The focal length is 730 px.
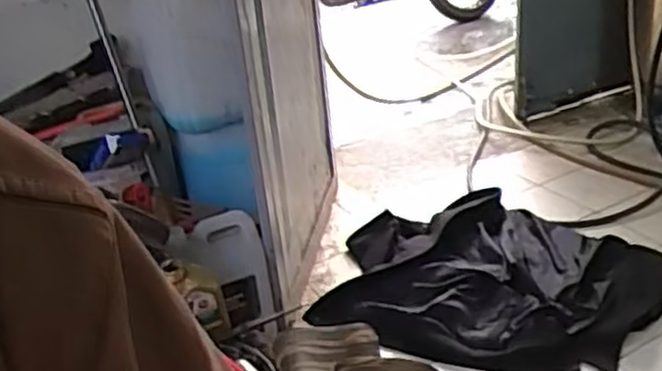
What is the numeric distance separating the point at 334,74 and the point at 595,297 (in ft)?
5.698

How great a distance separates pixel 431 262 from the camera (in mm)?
1588

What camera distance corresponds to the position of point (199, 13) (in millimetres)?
1478

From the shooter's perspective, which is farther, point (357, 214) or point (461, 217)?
point (357, 214)

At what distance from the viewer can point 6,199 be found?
215 millimetres

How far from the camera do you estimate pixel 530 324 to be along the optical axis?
4.622 feet

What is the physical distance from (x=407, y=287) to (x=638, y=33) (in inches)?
50.37

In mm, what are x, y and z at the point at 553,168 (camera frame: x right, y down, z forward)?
(636, -49, 2077)

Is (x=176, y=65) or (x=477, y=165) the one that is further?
(x=477, y=165)

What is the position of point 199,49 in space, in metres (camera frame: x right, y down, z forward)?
(-0.278, -0.289, 1.535)

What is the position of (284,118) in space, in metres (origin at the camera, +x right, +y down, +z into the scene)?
(-0.107, -0.154, 1.679)

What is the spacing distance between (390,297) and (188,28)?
27.92 inches

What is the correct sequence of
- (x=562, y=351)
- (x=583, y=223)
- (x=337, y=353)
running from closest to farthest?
(x=337, y=353) < (x=562, y=351) < (x=583, y=223)

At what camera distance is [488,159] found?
2.159 metres

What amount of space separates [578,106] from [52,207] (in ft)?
8.025

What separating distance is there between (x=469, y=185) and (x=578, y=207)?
1.056 ft

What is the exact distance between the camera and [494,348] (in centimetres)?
138.3

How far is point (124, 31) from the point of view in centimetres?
166.2

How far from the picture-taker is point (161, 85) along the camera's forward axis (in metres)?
1.667

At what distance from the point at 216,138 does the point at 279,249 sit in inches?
11.90

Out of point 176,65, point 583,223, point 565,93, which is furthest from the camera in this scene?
point 565,93

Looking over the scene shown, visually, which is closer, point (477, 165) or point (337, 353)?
point (337, 353)

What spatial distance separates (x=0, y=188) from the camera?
8.48 inches
